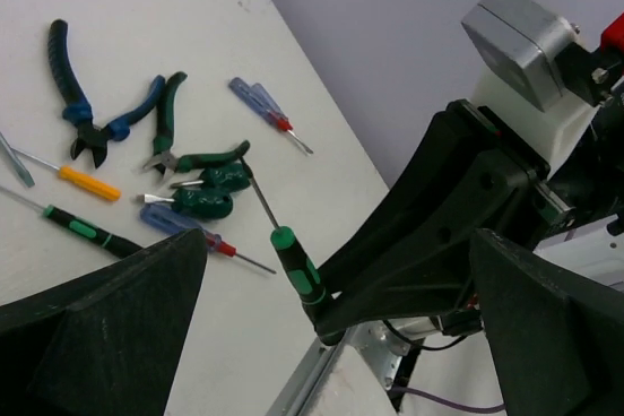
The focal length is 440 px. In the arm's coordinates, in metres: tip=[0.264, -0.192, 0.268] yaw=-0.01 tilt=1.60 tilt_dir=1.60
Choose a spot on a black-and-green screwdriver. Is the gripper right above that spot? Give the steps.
Black-and-green screwdriver: pixel (118, 245)
Spot straight below the gripper: (18, 399)
Offset right in the picture ≈ 0.015 m
Offset up in the picture ≈ 0.122 m
Picture right, in the arm's axes = (cos(yaw), sin(yaw)) = (cos(-0.01), sin(-0.01)) = (1.000, -0.010)
Picture up, in the arm's axes = (-sin(yaw), cos(yaw)) = (0.010, 1.000)
Move = offset right × picture right + offset up × picture up = 0.015 × (1.000, -0.010) + 0.122 × (0.010, 1.000) = (0.016, 0.122) m
Goal = tip + move = (0.264, -0.192) + (0.016, 0.122) = (0.280, -0.070) m
Distance to move = √(0.016² + 0.122²) = 0.123 m
Lined up (within 0.02 m)? 0.123 ≥ 0.02, so no
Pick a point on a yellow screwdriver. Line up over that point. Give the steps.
Yellow screwdriver: pixel (80, 180)
Spot straight below the gripper: (18, 399)
Offset right in the picture ≈ -0.033 m (measured in the arm's xy plane; from this camera angle, the point appears right of the landing spot)
Offset up in the picture ≈ 0.164 m
Picture right, in the arm's axes = (cos(yaw), sin(yaw)) = (cos(-0.01), sin(-0.01)) = (1.000, -0.010)
Picture up, in the arm's axes = (-sin(yaw), cos(yaw)) = (0.010, 1.000)
Move = offset right × picture right + offset up × picture up = -0.033 × (1.000, -0.010) + 0.164 × (0.010, 1.000) = (-0.031, 0.164) m
Goal = tip + move = (0.264, -0.192) + (-0.031, 0.164) = (0.233, -0.028) m
Distance to move = √((-0.031)² + 0.164²) = 0.167 m
Already lined up (within 0.02 m)? 0.167 ≥ 0.02, so no
